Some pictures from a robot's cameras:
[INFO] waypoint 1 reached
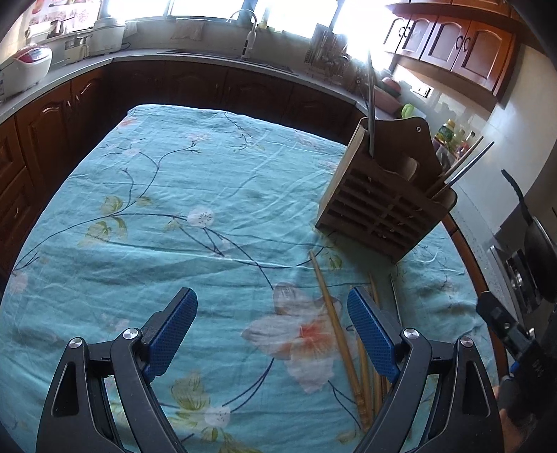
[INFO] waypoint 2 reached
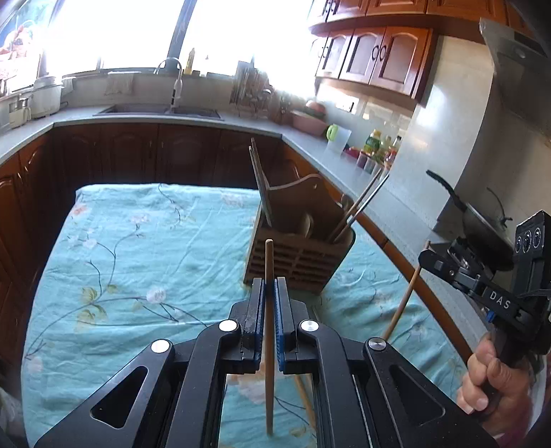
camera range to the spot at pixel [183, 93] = 1277 millimetres
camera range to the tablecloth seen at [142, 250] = 329 millimetres
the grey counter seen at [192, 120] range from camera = 1007 millimetres
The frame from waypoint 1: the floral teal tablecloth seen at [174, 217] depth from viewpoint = 216 millimetres
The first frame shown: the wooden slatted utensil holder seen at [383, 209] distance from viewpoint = 238 millimetres
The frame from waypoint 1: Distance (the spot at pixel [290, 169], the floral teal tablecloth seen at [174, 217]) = 208 millimetres
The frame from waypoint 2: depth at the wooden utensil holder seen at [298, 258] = 323 millimetres
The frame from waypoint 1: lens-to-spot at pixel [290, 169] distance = 353 millimetres
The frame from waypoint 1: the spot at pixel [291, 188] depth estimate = 318 millimetres
